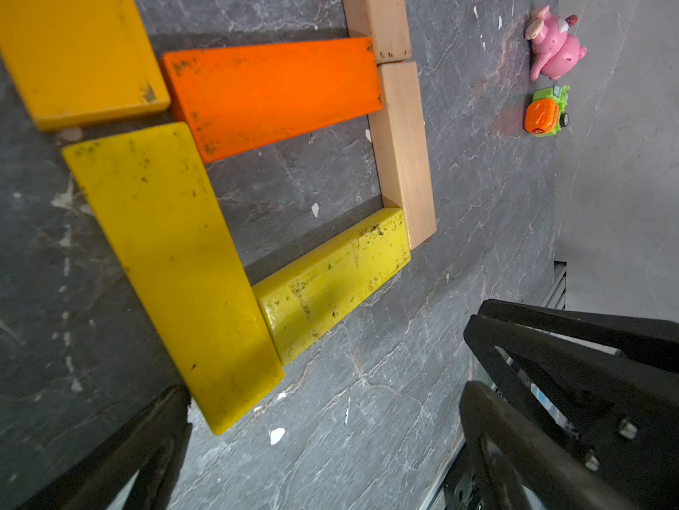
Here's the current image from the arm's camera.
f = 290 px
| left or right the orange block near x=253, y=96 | left |
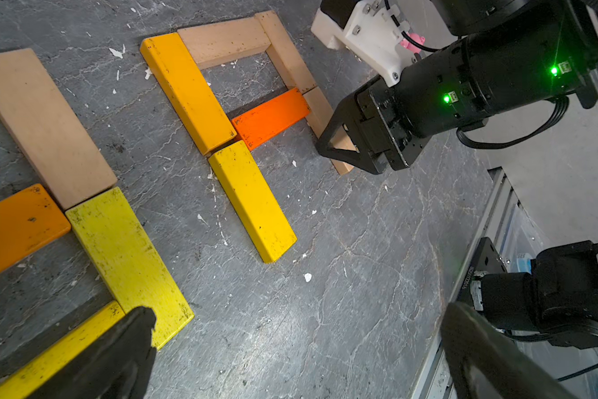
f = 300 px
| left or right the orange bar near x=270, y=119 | left |
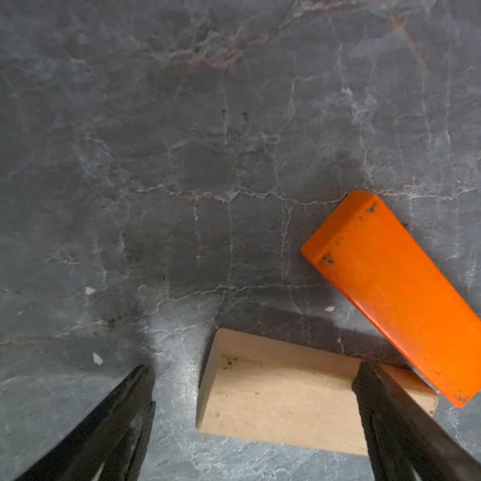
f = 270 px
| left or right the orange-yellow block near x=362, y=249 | right |
